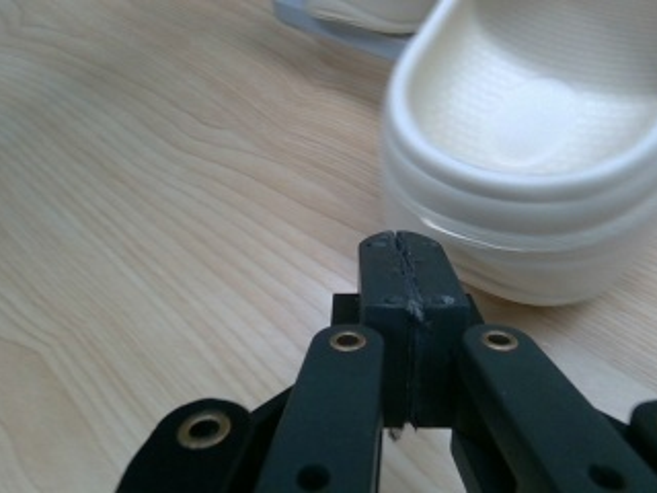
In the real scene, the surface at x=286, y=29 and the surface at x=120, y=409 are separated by 21 cm, point to point.
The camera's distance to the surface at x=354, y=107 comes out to 21 cm.
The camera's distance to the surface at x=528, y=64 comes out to 16 cm.
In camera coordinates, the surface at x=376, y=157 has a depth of 19 cm.
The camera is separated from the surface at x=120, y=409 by 16 cm.
